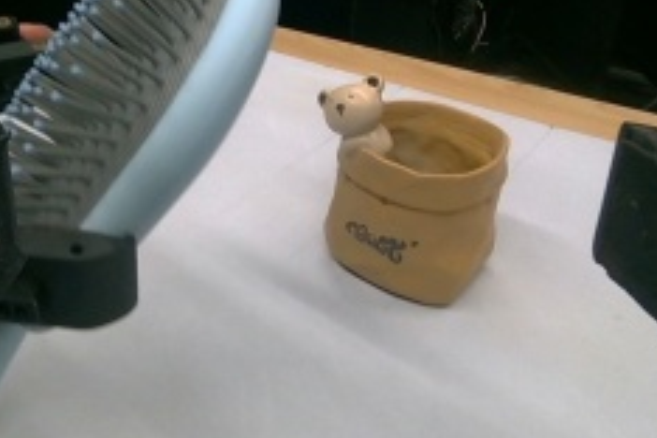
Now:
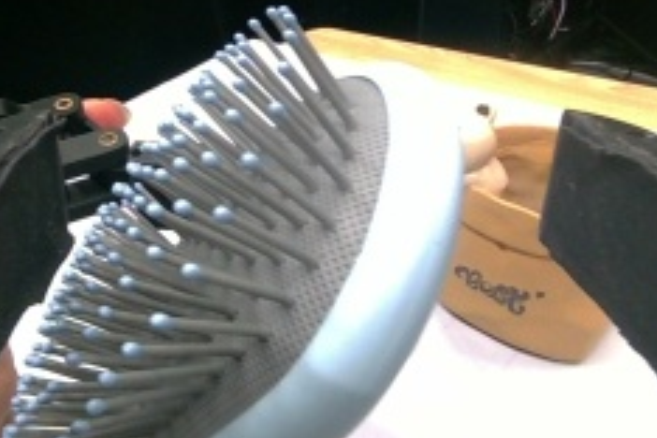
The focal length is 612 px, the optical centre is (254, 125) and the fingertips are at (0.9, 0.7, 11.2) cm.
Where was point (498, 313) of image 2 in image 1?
[380, 262]
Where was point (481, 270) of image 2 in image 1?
[367, 224]
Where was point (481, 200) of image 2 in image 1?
[369, 160]
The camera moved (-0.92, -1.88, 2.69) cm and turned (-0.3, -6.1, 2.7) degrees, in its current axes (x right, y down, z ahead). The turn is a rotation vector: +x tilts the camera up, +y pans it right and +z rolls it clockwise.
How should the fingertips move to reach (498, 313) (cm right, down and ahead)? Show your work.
Same point in image 1: (380, 262)
Lens distortion: small
Corrected for the turn = (380, 262) rotated by (0.3, 6.1, -2.7) degrees = (456, 255)
Parallax in y = 255 - 313 = -58 px
Pixels from centre = 255 - 125 = 130 px
Depth = (focal length * move down - pixels from centre * move ahead) / parallax = (612 * (-1.88) - 130 * 2.69) / (-58) = (-1150.56 - 349.7) / (-58) = -1500.26 / (-58) = 25.9 cm
Right of the camera = (x - centre x) * depth / focal length = (498 - 254) * 25.9 / 612 = 10.3 cm
Down from the camera = (y - centre y) * depth / focal length = (313 - 125) * 25.9 / 612 = 8.0 cm
Offset = (right, down, depth) - fingertips = (10.3, 8.0, 25.9) - (0.9, 0.7, 11.2) = (9.4, 7.3, 14.7) cm
Between the fingers? no
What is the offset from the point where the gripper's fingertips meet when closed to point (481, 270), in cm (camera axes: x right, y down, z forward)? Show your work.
Same point in image 1: (367, 224)
Lens distortion: small
Corrected for the turn = (367, 224) rotated by (0.3, 6.1, -2.7) degrees = (440, 216)
Parallax in y = 216 - 270 = -54 px
Pixels from centre = 216 - 125 = 91 px
Depth = (focal length * move down - pixels from centre * move ahead) / parallax = (612 * (-1.88) - 91 * 2.69) / (-54) = (-1150.56 - 244.79) / (-54) = -1395.35 / (-54) = 25.8 cm
Right of the camera = (x - centre x) * depth / focal length = (481 - 254) * 25.8 / 612 = 9.6 cm
Down from the camera = (y - centre y) * depth / focal length = (270 - 125) * 25.8 / 612 = 6.1 cm
Offset = (right, down, depth) - fingertips = (9.6, 6.1, 25.8) - (0.9, 0.7, 11.2) = (8.7, 5.4, 14.6) cm
Between the fingers? no
